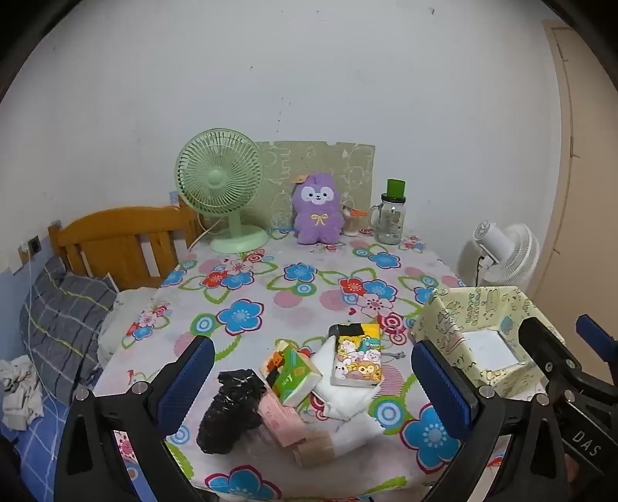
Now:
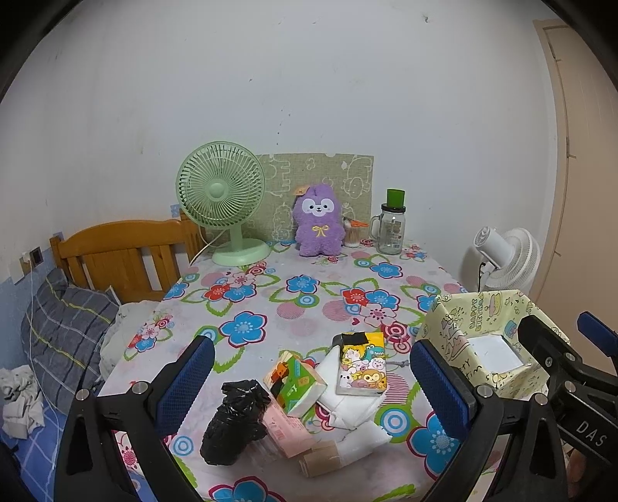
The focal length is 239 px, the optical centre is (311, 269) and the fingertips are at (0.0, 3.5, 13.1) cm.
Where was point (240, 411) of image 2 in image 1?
[236, 401]
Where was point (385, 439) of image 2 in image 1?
[379, 431]
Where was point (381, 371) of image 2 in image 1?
[376, 363]
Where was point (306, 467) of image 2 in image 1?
[300, 457]
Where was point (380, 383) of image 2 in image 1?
[374, 375]
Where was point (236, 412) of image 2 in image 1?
[232, 402]
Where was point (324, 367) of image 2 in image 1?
[319, 357]
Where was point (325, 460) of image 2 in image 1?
[319, 450]
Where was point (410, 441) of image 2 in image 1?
[403, 433]
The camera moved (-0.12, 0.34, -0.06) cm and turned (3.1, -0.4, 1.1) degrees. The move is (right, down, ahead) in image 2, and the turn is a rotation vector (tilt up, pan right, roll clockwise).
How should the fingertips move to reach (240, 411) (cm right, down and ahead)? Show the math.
In image 1: (236, 401)
Lens distortion: too large to triangulate
Depth ≈ 19.5 cm
Right of the camera ≈ -6.9 cm
Down from the camera ≈ 13.8 cm
Offset = (right, down, depth) - fingertips = (-6.9, 13.8, 19.5) - (0.0, 3.5, 13.1) = (-6.9, 10.3, 6.4) cm
Would the fingertips close on that exact spot? no
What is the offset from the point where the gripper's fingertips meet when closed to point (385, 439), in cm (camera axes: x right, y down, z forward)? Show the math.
In image 1: (379, 431)
Lens distortion: too large to triangulate
Depth ≈ 19.8 cm
Right of the camera ≈ 7.9 cm
Down from the camera ≈ 18.1 cm
Offset = (right, down, depth) - fingertips = (7.9, 18.1, 19.8) - (0.0, 3.5, 13.1) = (7.9, 14.6, 6.7) cm
Would the fingertips close on that exact spot? no
